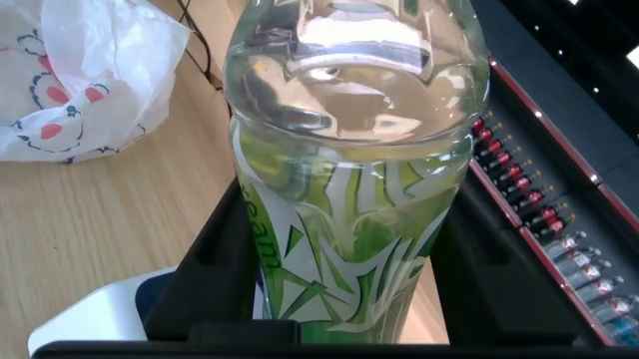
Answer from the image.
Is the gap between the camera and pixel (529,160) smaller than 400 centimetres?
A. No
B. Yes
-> B
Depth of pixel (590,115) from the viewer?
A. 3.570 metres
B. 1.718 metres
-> B
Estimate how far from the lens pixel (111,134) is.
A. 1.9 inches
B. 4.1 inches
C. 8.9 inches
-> C
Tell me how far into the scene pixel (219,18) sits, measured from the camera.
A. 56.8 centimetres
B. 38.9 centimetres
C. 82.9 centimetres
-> A
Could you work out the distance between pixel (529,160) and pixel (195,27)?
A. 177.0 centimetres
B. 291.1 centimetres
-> A
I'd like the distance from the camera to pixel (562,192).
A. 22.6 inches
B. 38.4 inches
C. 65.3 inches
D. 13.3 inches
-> C
